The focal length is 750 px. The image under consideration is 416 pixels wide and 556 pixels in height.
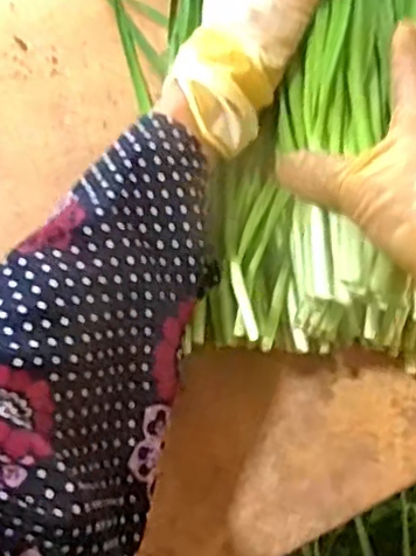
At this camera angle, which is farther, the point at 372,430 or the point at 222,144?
the point at 372,430

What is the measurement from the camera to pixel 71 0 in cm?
52.2

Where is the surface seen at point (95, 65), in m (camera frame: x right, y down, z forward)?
(-0.076, -0.143, 0.499)

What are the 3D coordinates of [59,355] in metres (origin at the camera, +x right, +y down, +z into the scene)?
(-0.056, 0.028, 0.292)

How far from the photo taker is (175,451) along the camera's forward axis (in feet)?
1.326

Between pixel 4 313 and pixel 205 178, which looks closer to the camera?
pixel 4 313

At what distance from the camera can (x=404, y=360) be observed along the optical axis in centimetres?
41.6

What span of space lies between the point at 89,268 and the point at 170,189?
5.4cm

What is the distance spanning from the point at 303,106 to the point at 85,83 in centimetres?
18.4

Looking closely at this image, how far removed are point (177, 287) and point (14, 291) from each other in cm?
7.0

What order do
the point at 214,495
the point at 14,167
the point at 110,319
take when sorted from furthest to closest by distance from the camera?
the point at 14,167, the point at 214,495, the point at 110,319

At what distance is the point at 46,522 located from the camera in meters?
0.261

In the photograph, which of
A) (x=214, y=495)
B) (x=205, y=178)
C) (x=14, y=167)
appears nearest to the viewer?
(x=205, y=178)

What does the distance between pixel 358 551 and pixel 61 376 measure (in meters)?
0.300

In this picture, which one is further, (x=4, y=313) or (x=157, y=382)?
(x=157, y=382)

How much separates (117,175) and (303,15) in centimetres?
13.9

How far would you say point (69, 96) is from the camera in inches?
19.23

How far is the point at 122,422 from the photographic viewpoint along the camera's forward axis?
1.060 ft

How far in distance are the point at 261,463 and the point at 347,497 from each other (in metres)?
0.046

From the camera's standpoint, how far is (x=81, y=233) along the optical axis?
311 millimetres

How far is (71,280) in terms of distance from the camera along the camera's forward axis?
0.302m

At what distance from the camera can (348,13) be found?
0.369 metres

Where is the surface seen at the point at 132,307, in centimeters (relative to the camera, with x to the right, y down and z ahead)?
(-3.1, 1.2, 31.9)
